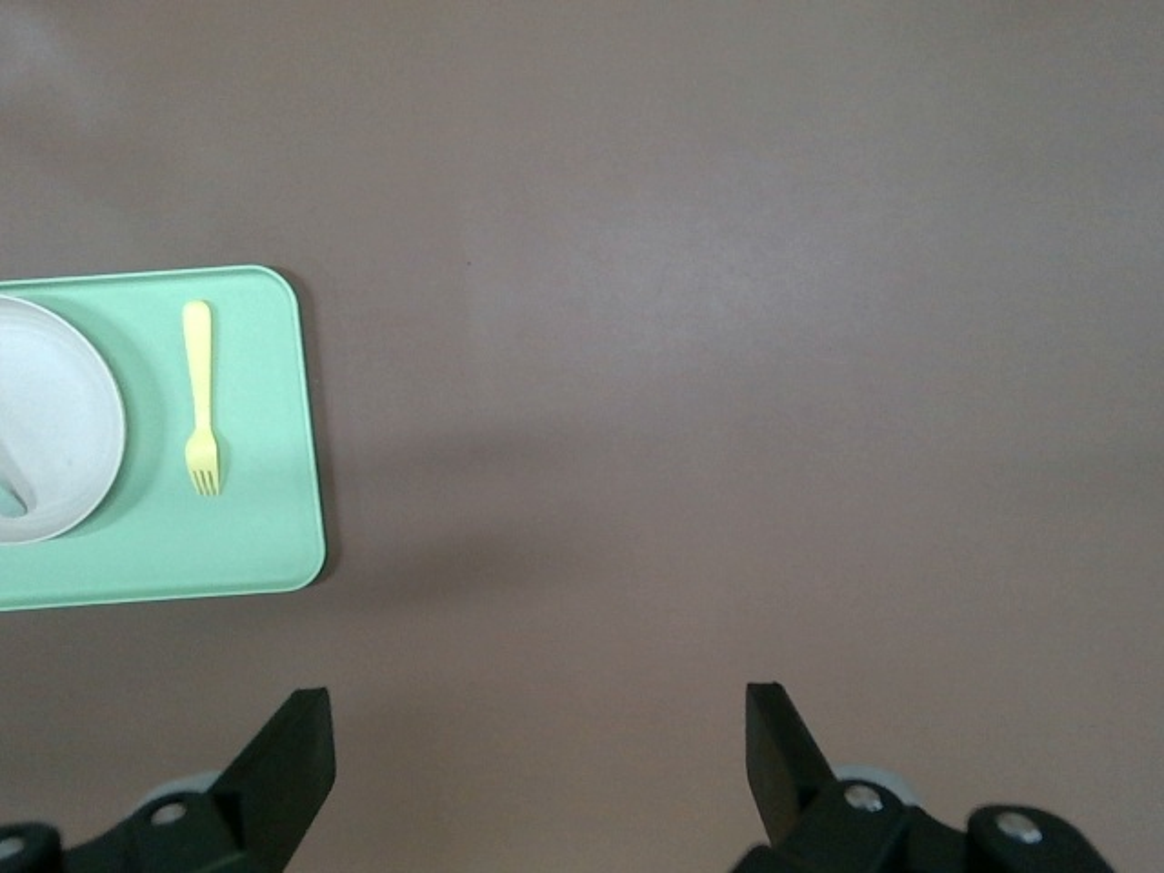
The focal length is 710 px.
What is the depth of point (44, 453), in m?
0.57
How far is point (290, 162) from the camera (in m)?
0.55
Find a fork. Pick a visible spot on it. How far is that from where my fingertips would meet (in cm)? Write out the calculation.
Where the fingertips would meet: at (540, 695), depth ≈ 16.4 cm
Fork: at (195, 313), depth ≈ 55.7 cm
Ahead = object depth - fingertip depth = 55.7 - 16.4 = 39.3 cm
Right of the fingertips ≈ -30.1 cm
Down from the fingertips ≈ -16.0 cm
Distance = √(ahead² + right² + down²) = √(39.3² + (-30.1)² + (-16.0)²) = 52.0 cm
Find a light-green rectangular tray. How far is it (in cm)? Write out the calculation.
Position in the image: (159, 541)
Edges: (142, 272), (164, 599)
Size in pixels = √((164 - 142)² + (599 - 272)²) = 328 px
Actual size ≈ 26.9 cm
Depth = focal length · actual size / size in pixels = 710 · 26.9 / 328 = 58.2 cm
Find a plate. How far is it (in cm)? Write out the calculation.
Position in the image: (62, 413)
Edges: (62, 319), (62, 531)
Size in pixels = 531 - 319 = 212 px
Actual size ≈ 17.2 cm
Depth = focal length · actual size / size in pixels = 710 · 17.2 / 212 = 57.6 cm
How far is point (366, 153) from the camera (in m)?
0.55
